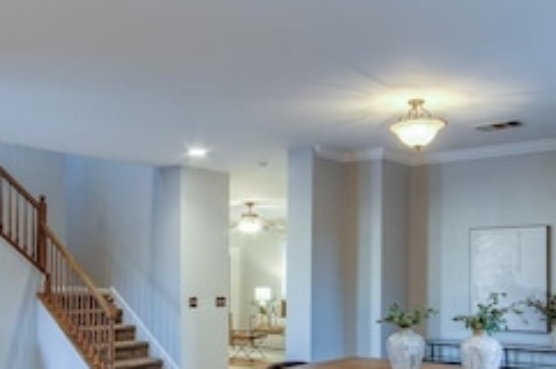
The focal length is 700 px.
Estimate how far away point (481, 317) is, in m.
4.211
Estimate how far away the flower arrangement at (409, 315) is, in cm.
453.9
